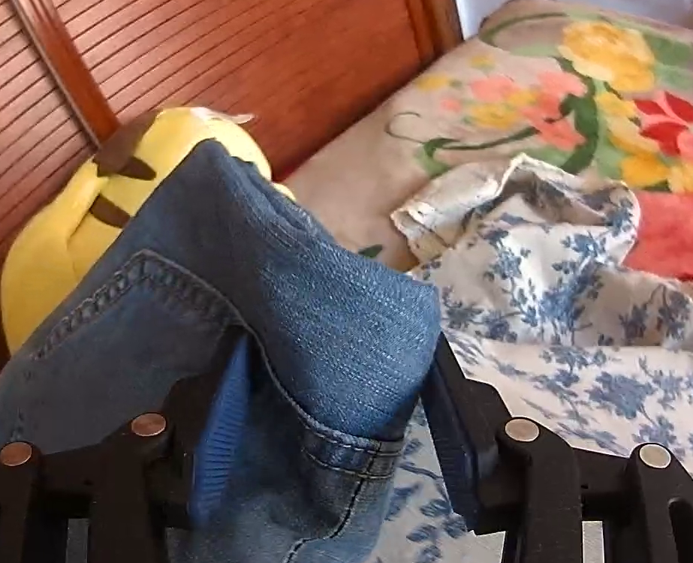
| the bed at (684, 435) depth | 26.4 cm |
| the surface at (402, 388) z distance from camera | 10.1 cm |
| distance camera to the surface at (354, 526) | 10.2 cm |
